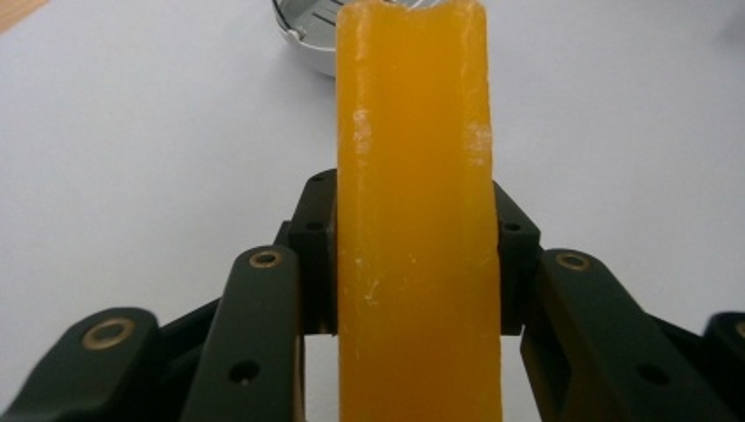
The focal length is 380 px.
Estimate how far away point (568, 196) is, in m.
0.242
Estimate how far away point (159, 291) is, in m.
0.226
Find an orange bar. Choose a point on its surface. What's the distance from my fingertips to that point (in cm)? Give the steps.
Where the fingertips would meet: at (389, 194), depth ≈ 10.8 cm
Orange bar: at (415, 201), depth ≈ 7.8 cm
Ahead = object depth - fingertip depth = 7.8 - 10.8 = -3.0 cm
Right of the fingertips ≈ 0.4 cm
Down from the fingertips ≈ 0.3 cm
Straight-line distance = √(ahead² + right² + down²) = √((-3.0)² + 0.4² + 0.3²) = 3.0 cm
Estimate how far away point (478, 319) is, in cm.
7.6
